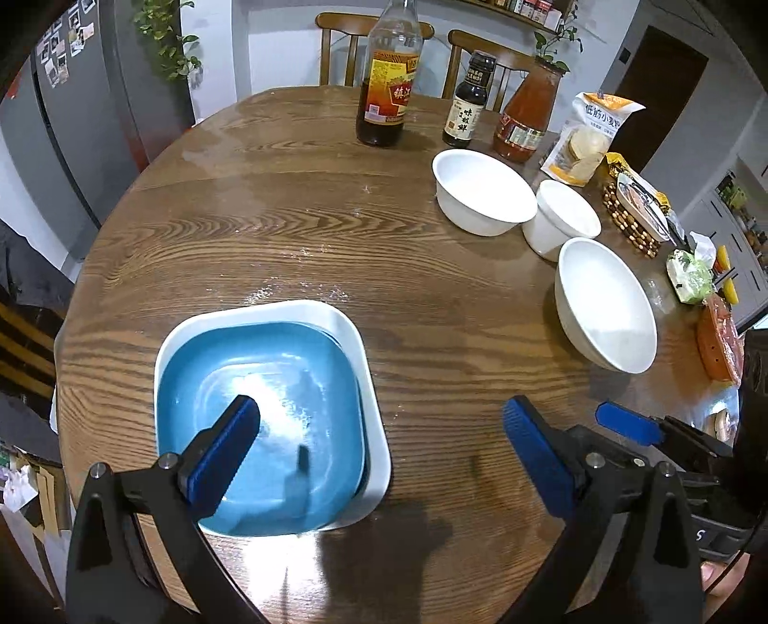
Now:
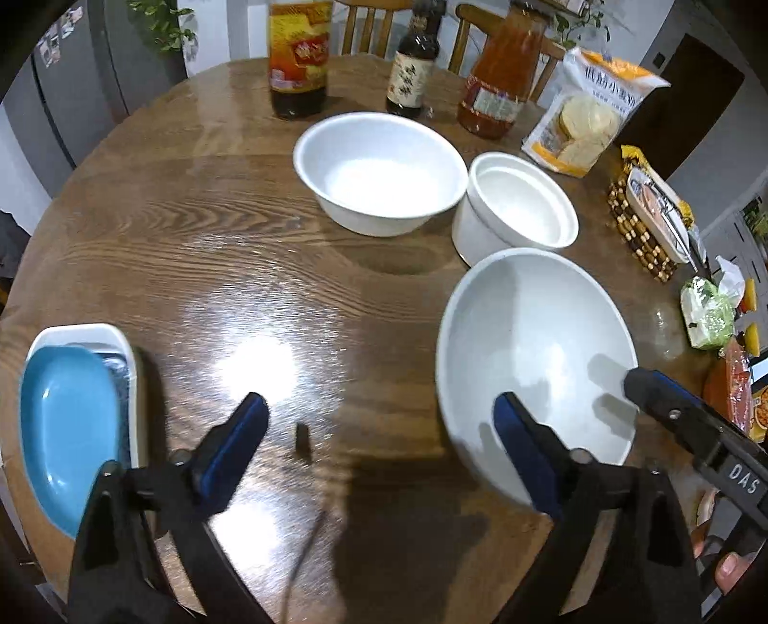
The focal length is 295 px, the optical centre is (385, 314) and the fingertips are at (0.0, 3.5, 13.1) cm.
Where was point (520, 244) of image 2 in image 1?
[575, 235]
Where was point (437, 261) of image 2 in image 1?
[519, 251]
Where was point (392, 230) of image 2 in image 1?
[499, 231]
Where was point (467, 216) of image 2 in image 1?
[539, 220]
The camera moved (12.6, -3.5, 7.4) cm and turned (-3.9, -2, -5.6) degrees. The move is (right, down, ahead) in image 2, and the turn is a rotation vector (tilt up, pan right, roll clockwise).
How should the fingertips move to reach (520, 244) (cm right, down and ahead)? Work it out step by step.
Match in image 1: (575, 235)
Lens distortion: too large to triangulate
Estimated depth ≈ 15.6 cm
Right of the camera ≈ 7.9 cm
Down from the camera ≈ -4.1 cm
Offset = (right, down, depth) - fingertips = (7.9, -4.1, 15.6) - (0.0, 3.5, 13.1) = (7.9, -7.6, 2.5) cm
Between the fingers? no
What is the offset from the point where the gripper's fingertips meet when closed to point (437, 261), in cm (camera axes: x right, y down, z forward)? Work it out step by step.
Match in image 1: (519, 251)
Lens distortion: too large to triangulate
Estimated depth ≈ 20.9 cm
Right of the camera = (x - centre x) × depth / focal length = (437 - 385) × 20.9 / 295 = 3.7 cm
Down from the camera = (y - centre y) × depth / focal length = (261 - 314) × 20.9 / 295 = -3.8 cm
Offset = (right, down, depth) - fingertips = (3.7, -3.8, 20.9) - (0.0, 3.5, 13.1) = (3.7, -7.3, 7.8) cm
Between the fingers? no
